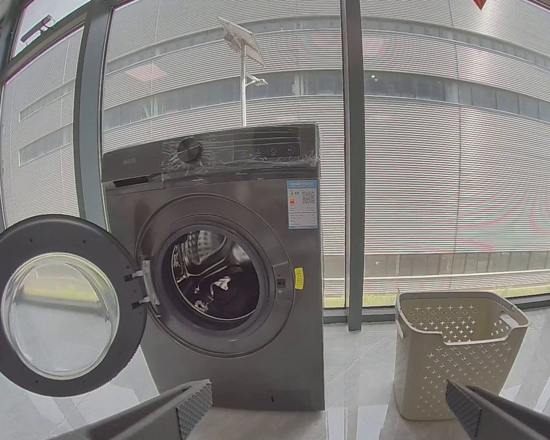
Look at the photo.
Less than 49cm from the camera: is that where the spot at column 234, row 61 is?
No
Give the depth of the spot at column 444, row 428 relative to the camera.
Approx. 47.7cm
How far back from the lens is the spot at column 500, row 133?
Approx. 95.5cm
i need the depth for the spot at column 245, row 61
Approx. 118.4cm
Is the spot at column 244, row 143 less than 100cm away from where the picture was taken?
Yes
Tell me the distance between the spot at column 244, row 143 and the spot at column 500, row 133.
Approx. 129.2cm
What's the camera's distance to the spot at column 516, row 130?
Approx. 93.1cm
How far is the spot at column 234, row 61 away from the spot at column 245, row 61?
Approx. 6.3cm
